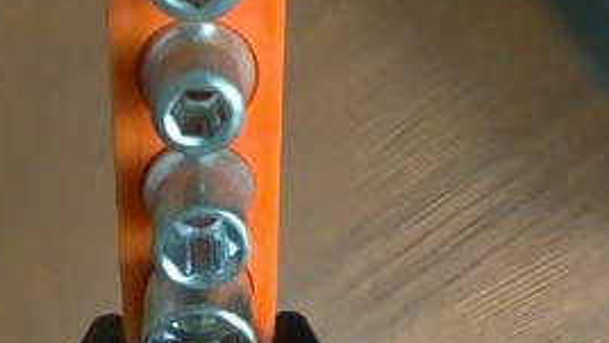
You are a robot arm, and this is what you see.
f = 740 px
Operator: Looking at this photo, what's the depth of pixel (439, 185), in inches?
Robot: Somewhere near 11.7 in.
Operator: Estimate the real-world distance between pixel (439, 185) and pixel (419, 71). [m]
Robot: Looks like 0.045 m.
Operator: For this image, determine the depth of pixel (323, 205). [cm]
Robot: It's 30.2 cm away.
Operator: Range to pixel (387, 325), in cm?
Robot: 31.4 cm from the camera.
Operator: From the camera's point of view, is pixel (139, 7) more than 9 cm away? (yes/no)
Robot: No.
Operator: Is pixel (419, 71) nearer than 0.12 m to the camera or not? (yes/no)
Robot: No.
